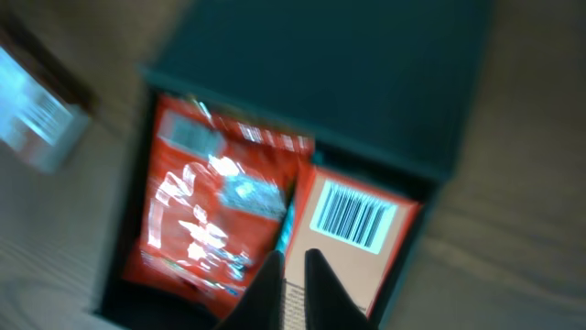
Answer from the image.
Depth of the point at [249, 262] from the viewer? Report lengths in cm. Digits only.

21.9

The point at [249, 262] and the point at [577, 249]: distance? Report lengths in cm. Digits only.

25.0

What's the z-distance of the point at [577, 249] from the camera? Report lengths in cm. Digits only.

22.6

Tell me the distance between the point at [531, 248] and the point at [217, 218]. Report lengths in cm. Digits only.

24.5

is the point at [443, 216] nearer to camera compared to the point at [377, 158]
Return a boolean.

False

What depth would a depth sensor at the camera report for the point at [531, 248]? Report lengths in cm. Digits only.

23.2

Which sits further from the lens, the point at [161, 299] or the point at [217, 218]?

point at [161, 299]

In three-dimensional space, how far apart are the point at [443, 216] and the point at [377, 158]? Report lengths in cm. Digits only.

11.2

